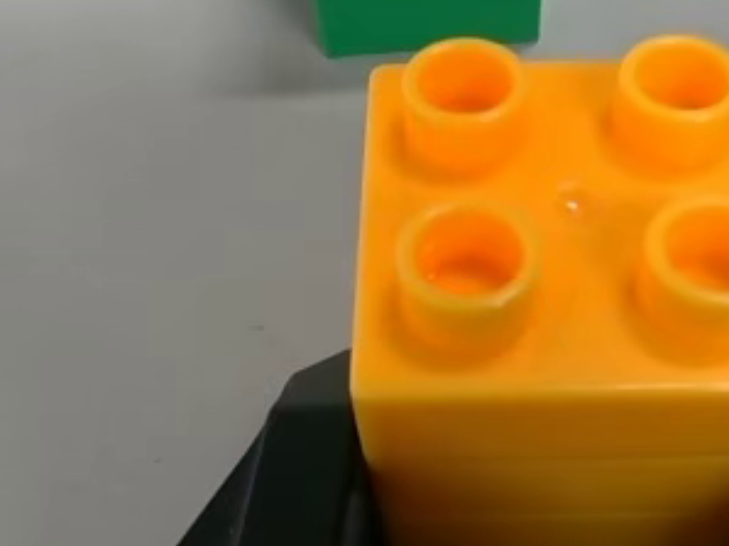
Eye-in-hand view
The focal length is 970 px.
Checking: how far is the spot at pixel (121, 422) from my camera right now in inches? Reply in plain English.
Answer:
Depth: 4.1 inches.
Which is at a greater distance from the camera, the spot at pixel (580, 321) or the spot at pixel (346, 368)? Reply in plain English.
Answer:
The spot at pixel (346, 368) is deeper.
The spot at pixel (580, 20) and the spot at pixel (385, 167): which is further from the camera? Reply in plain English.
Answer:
Looks like the spot at pixel (580, 20).
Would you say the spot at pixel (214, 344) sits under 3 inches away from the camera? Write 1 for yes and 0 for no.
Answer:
0
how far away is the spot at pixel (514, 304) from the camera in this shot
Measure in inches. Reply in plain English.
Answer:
Around 2.5 inches.
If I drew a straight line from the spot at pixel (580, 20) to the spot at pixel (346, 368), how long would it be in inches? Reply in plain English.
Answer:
The distance is about 3.2 inches.
